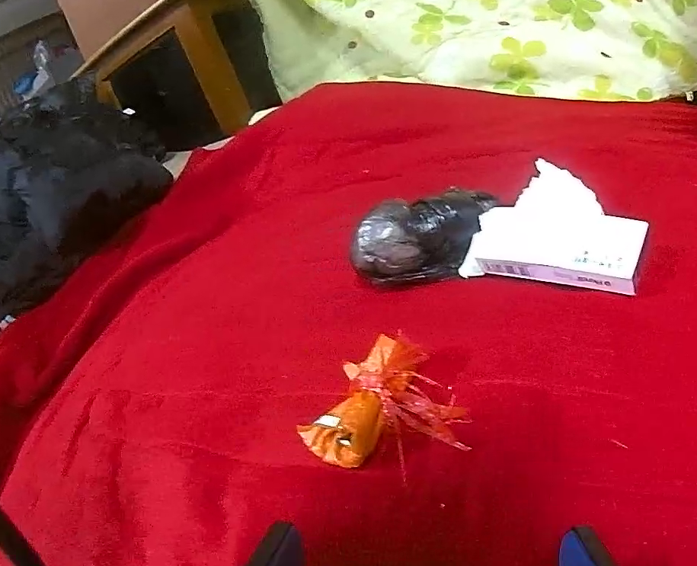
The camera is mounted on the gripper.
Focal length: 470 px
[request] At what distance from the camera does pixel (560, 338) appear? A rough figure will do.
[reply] It's 0.22 meters away.
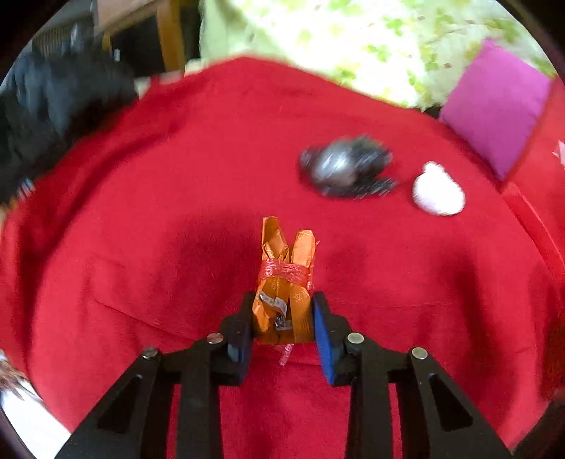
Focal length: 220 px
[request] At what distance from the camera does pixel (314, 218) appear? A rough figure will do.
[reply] It's 0.21 meters away.
